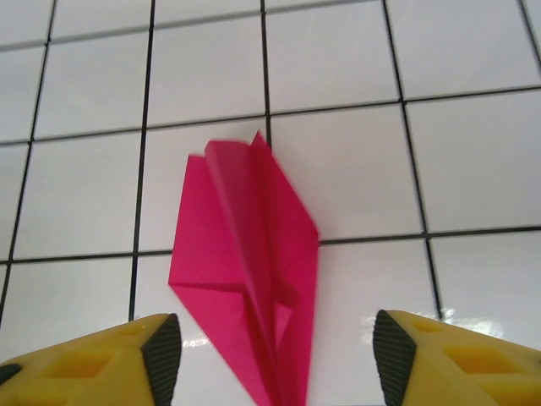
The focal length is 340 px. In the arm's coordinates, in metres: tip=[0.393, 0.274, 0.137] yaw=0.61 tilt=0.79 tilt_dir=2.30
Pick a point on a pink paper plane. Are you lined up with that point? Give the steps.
Pink paper plane: at (262, 338)
Where the gripper would land, going straight down: (301, 323)
Offset right in the picture ≈ -0.022 m
Offset up in the picture ≈ -0.008 m
Picture right, in the arm's axes = (cos(yaw), sin(yaw)) = (cos(0.61), sin(0.61)) = (0.820, 0.573)
Picture up, in the arm's axes = (-sin(yaw), cos(yaw)) = (-0.573, 0.820)
Move = offset right × picture right + offset up × picture up = -0.022 × (0.820, 0.573) + (-0.008) × (-0.573, 0.820) = (-0.013, -0.019) m
Goal = tip + move = (0.393, 0.274) + (-0.013, -0.019) = (0.380, 0.255) m
Distance to move = √((-0.013)² + (-0.019)²) = 0.023 m
Lined up (within 0.02 m)? 0.023 ≥ 0.02, so no
